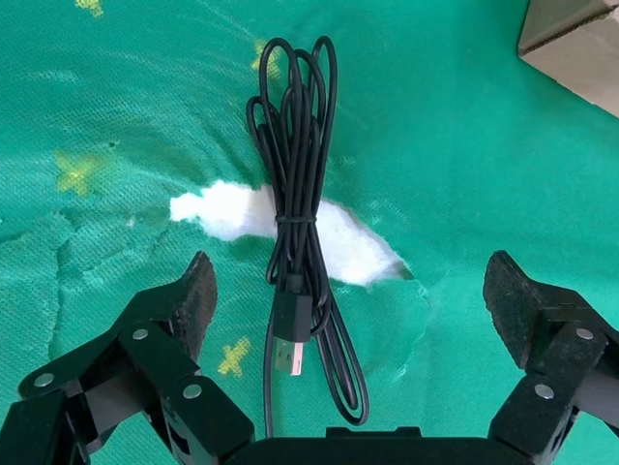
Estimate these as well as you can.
- Quick one: depth of the surface at [370, 196]?
Options: 18.1 cm | 32.8 cm
- 18.1 cm
- does the camera sit more than 4.3 cm from the surface at [32, 387]
Options: No | Yes
- Yes
- Give me the depth of the surface at [344, 287].
Options: 17.6 cm | 8.0 cm | 3.7 cm | 1.7 cm
- 17.6 cm
- The surface at [208, 116] vs the surface at [535, 165]: is the first one farther from the camera?
Options: Yes | No
- No
- Is the surface at [109, 119] less than 9 cm out from the lens?
Options: Yes | No
- No
